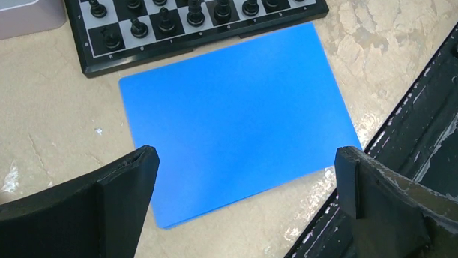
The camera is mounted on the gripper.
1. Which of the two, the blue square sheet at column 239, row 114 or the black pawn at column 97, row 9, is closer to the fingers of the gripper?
The closer one is the blue square sheet.
